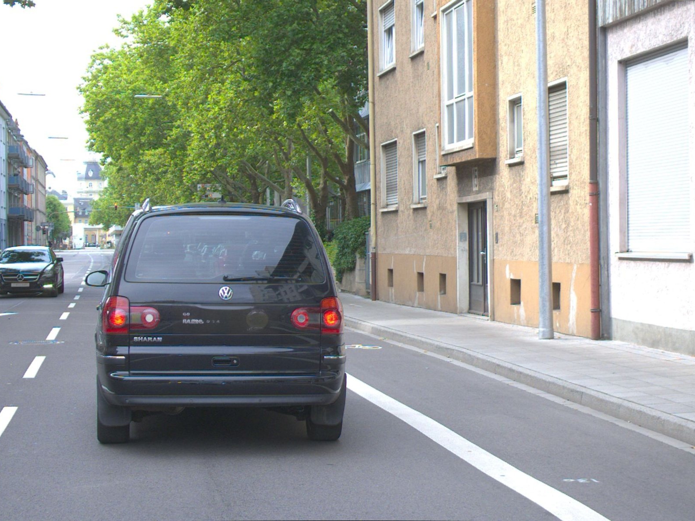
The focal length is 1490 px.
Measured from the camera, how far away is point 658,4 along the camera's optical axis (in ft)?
55.7

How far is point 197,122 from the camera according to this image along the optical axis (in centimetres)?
7142

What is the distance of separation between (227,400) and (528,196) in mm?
13665

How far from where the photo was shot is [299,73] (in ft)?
124

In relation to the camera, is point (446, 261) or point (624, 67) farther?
point (446, 261)

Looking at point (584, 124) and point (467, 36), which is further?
point (467, 36)

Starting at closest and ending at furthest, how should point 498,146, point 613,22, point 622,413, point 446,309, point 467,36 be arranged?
1. point 622,413
2. point 613,22
3. point 498,146
4. point 467,36
5. point 446,309

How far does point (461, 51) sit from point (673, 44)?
360 inches

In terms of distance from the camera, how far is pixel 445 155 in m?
28.0

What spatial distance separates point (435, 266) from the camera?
29.0m

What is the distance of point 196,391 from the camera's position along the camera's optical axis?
371 inches

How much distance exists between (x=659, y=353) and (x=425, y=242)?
13.3 meters

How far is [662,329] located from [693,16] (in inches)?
142

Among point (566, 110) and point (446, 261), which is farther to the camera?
point (446, 261)

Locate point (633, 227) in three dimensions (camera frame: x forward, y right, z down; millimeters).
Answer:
(18169, 3480, -397)

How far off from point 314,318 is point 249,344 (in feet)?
1.46

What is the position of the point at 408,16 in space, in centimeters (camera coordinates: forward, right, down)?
(3105, 127, -505)

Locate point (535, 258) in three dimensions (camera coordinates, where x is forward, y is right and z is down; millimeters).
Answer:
(22152, 2791, -20)

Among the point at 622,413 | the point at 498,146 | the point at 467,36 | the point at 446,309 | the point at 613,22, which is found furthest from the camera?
the point at 446,309

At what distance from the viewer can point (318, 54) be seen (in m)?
37.3

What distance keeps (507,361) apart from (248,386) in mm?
7493

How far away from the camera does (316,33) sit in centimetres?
3747

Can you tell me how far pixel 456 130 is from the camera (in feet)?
84.6
